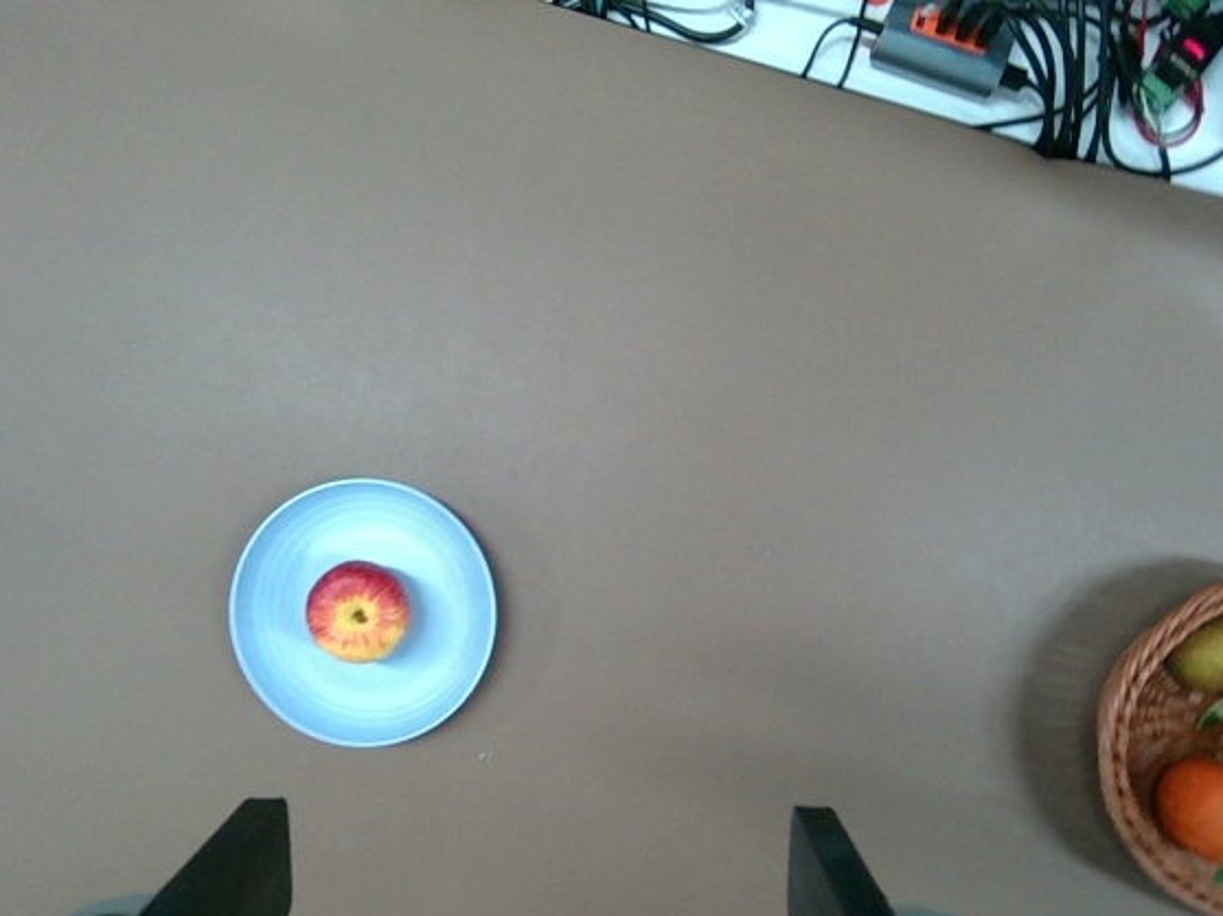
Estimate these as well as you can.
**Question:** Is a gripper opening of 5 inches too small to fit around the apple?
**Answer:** No

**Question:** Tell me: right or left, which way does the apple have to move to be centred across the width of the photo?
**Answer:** Right

